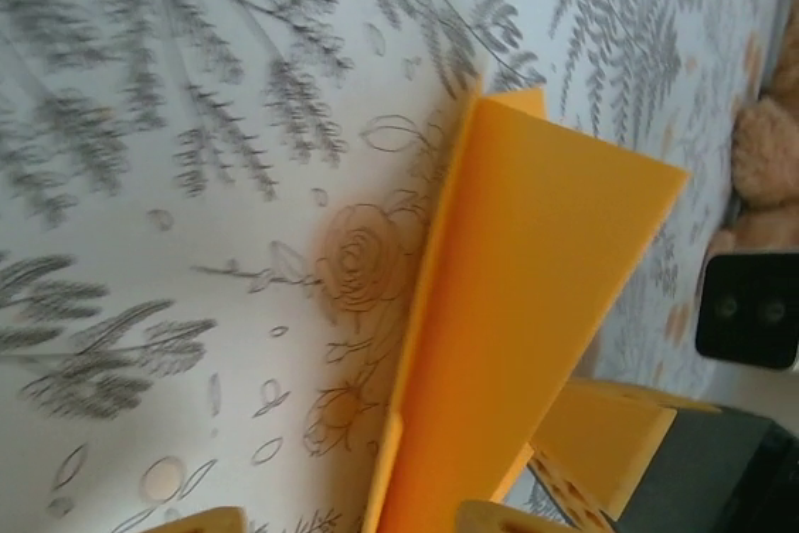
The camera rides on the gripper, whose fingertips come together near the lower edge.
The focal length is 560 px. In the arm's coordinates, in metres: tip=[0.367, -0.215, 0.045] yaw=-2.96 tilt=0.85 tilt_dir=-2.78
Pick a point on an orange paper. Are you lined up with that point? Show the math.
Orange paper: at (548, 216)
Where the gripper would land if lowered vertically: (224, 459)
Offset right in the picture ≈ 0.057 m
Offset up in the picture ≈ 0.046 m
Picture right, in the arm's axes = (cos(yaw), sin(yaw)) = (cos(-2.96), sin(-2.96)) = (-0.984, -0.181)
Picture up, in the arm's axes = (-sin(yaw), cos(yaw)) = (0.181, -0.984)
Move = offset right × picture right + offset up × picture up = 0.057 × (-0.984, -0.181) + 0.046 × (0.181, -0.984) = (-0.048, -0.056) m
New position = tip + move = (0.367, -0.215) + (-0.048, -0.056) = (0.319, -0.271) m
Length of the move = √((-0.048)² + (-0.056)²) = 0.074 m
Lined up (within 0.02 m)? 0.074 ≥ 0.02, so no
